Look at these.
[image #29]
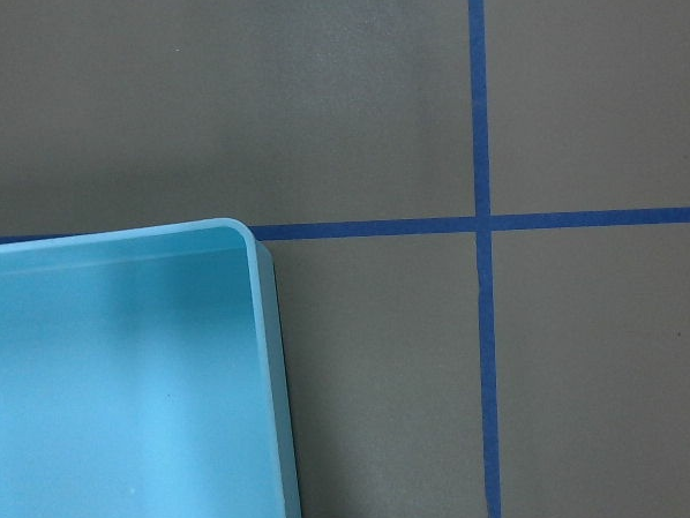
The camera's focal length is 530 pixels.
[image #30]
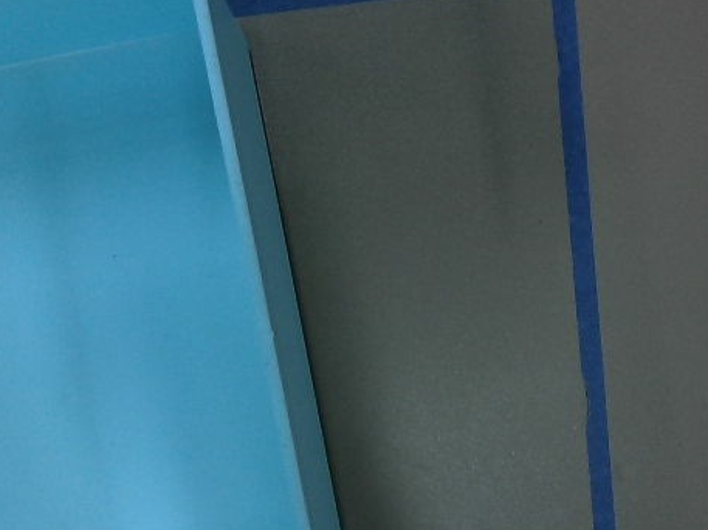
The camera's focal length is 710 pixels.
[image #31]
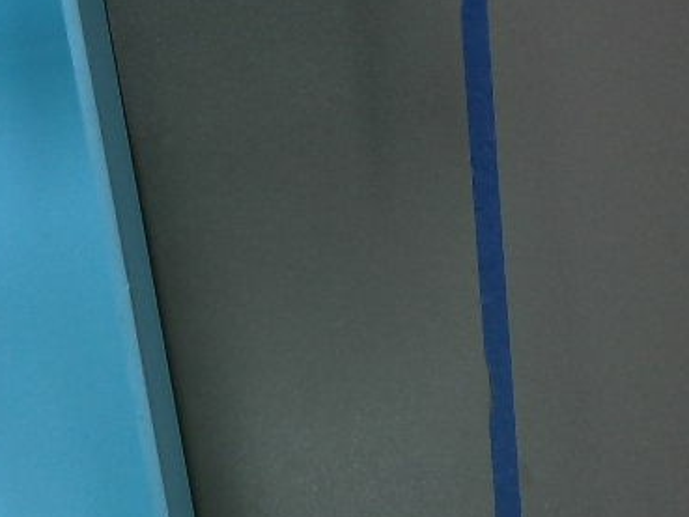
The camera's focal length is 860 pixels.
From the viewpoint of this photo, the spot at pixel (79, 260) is 32.6 centimeters away.
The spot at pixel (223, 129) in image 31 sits 32.9 centimeters from the camera.
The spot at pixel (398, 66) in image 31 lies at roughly 33.3 centimeters from the camera.
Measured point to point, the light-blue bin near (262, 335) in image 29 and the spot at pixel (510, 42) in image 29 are 25.0 centimeters apart.
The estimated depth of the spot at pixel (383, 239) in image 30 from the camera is 32.5 centimeters.
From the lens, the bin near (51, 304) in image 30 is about 33.6 centimeters away.
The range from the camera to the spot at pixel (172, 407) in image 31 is 31.8 centimeters.
